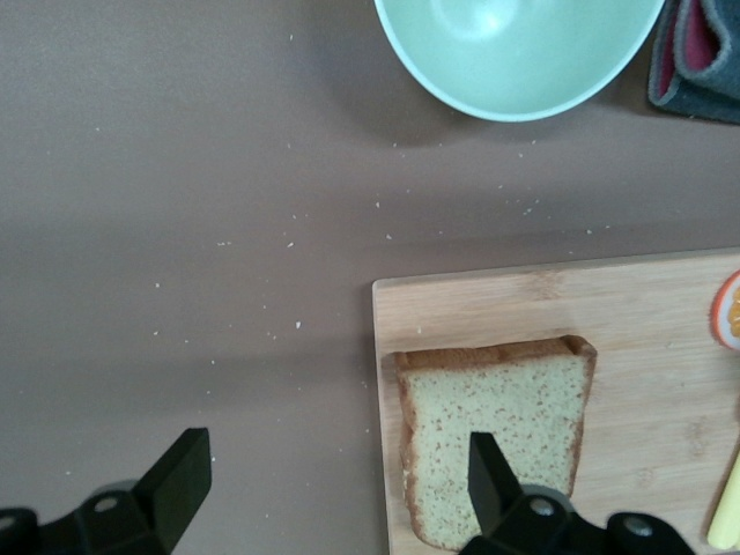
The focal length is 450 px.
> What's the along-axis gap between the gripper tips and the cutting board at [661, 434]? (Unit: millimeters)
124 millimeters.
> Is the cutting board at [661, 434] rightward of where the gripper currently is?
Yes.
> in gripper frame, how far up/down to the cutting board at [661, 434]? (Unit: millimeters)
Down by 58 millimeters.
